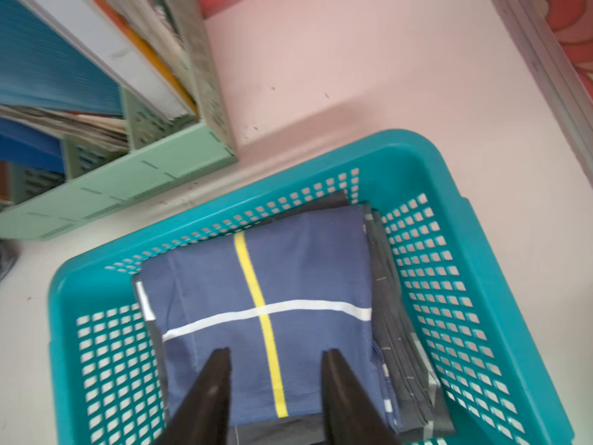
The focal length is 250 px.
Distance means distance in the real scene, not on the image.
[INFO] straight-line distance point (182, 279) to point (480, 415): 26.9cm.
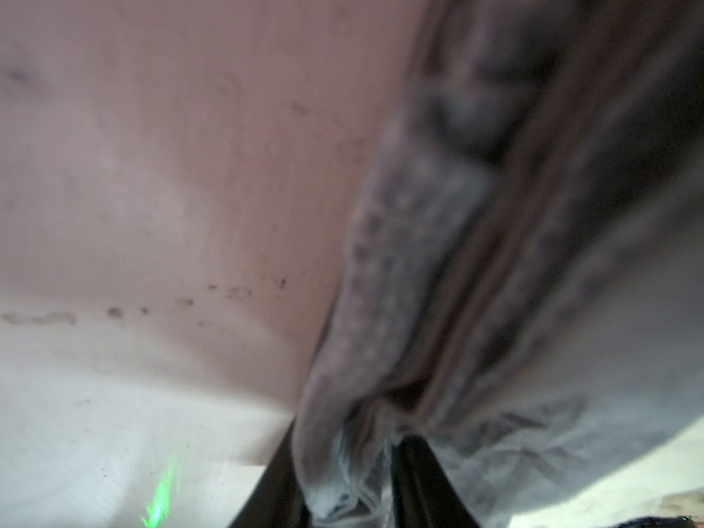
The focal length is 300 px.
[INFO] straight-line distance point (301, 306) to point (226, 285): 1.5cm.
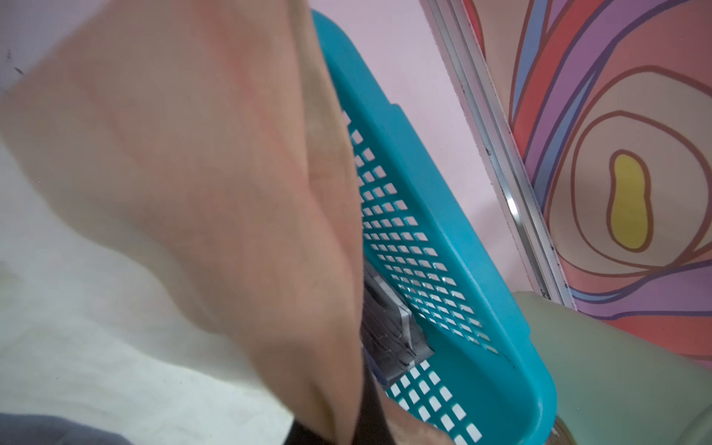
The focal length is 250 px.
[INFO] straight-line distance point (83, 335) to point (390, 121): 17.8cm.
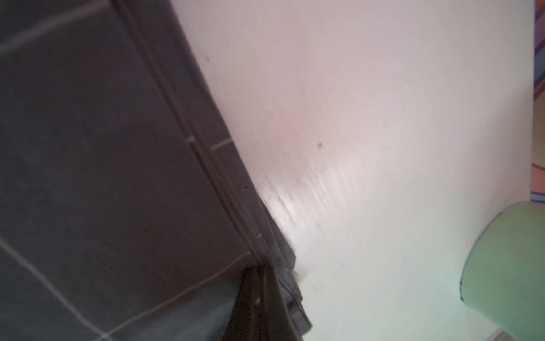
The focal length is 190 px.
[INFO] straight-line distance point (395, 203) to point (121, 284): 15.7cm.
